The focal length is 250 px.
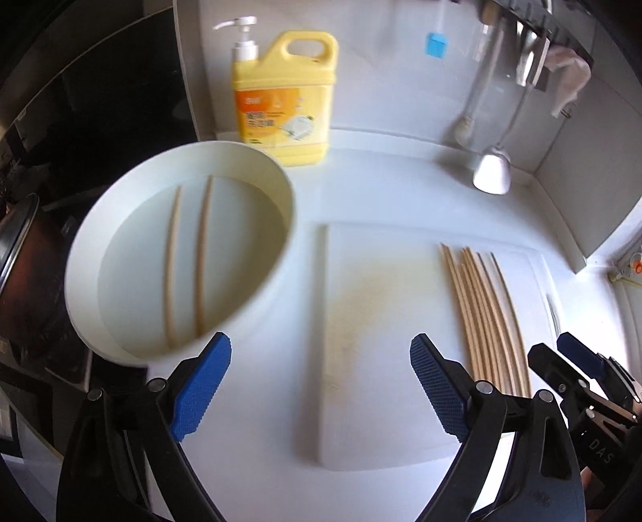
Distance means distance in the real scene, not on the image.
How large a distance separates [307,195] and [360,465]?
13.28 inches

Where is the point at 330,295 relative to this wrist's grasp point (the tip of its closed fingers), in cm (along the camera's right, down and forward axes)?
(1.0, -0.7, 12.2)

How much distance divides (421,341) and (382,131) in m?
0.419

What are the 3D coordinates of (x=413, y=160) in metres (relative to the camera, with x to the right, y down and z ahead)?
(0.178, -0.207, 0.419)

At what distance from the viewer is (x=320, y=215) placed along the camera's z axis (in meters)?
0.324

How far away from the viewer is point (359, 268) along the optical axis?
27.2cm

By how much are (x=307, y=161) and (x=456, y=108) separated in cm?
30.3

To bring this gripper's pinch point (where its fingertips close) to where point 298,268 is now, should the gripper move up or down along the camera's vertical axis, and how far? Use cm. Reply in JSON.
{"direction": "up", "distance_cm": 3.5}

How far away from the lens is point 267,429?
0.619ft

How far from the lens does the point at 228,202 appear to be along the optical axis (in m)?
0.295

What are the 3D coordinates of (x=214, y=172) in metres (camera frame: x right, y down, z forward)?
(-0.155, -0.139, 0.314)

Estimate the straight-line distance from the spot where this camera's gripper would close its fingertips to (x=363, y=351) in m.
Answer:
0.111

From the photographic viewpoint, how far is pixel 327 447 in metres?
0.176

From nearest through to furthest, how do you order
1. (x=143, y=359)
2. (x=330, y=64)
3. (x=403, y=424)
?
1. (x=143, y=359)
2. (x=403, y=424)
3. (x=330, y=64)

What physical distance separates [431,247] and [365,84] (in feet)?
0.936

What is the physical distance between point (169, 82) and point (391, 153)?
1.321 ft

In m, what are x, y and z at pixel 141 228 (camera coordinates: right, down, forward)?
(-0.245, -0.054, 0.268)

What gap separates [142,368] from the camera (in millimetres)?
202

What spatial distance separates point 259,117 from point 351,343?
308 mm

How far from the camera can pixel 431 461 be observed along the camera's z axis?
16.6 cm

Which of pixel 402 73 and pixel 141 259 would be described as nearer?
pixel 141 259

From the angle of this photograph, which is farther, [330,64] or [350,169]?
[350,169]

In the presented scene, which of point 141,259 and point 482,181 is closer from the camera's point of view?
point 141,259

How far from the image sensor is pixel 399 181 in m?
0.378

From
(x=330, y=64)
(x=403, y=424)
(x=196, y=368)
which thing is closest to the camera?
(x=196, y=368)

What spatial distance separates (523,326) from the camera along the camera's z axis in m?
0.241

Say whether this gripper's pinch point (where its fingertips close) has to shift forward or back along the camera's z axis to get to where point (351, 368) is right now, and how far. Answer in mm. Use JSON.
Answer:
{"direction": "forward", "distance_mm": 84}
